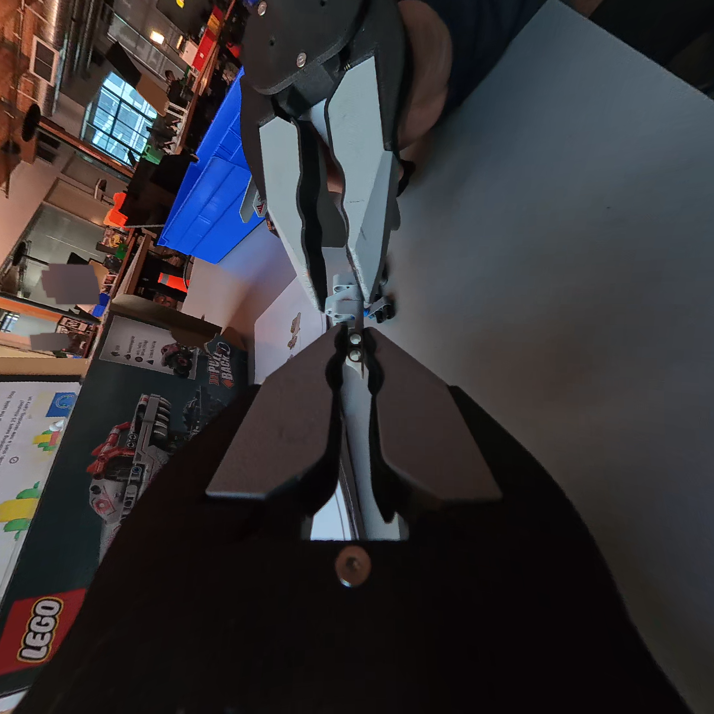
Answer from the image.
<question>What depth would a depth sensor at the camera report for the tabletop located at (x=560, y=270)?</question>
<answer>0.146 m.</answer>
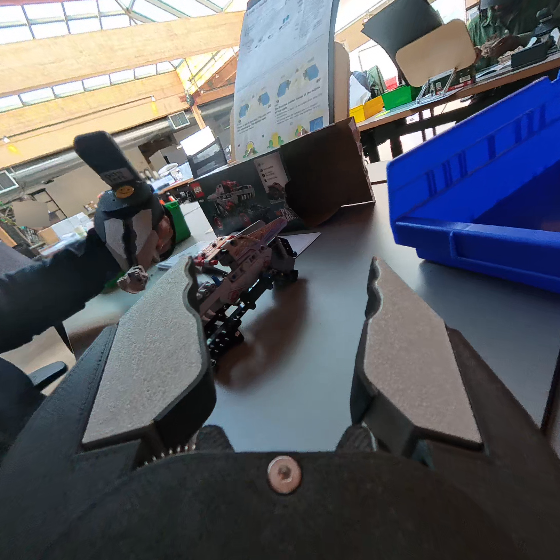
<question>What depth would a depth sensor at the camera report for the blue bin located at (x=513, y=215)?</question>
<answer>0.290 m.</answer>
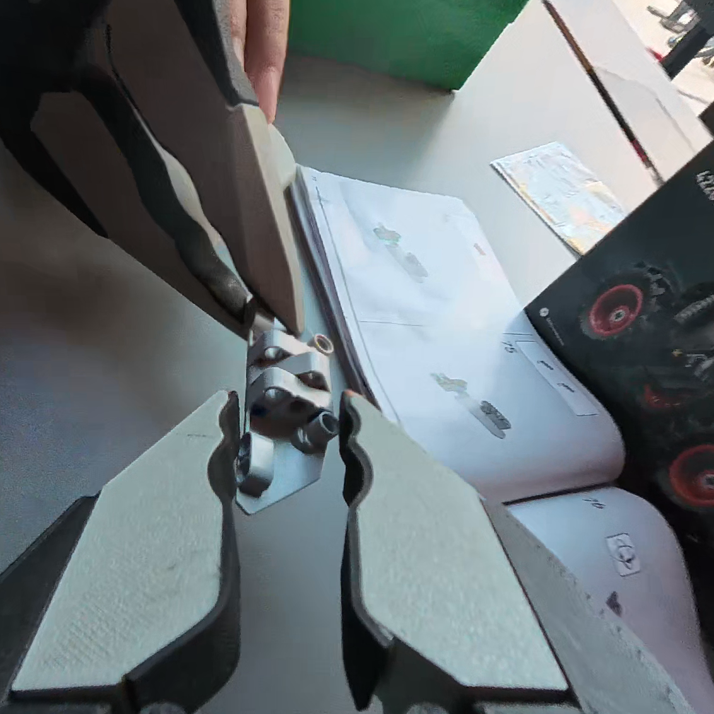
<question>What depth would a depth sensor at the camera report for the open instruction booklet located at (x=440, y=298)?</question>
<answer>0.281 m.</answer>
